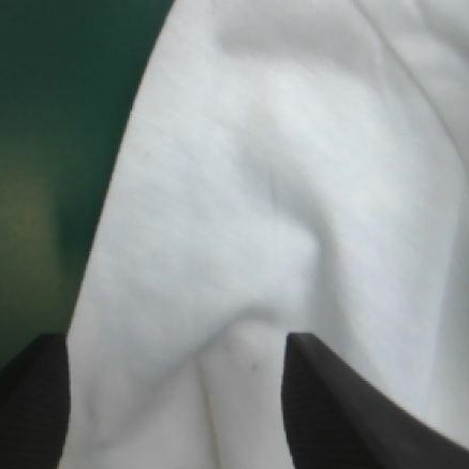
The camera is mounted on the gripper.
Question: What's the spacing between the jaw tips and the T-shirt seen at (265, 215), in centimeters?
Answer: About 4.4cm.

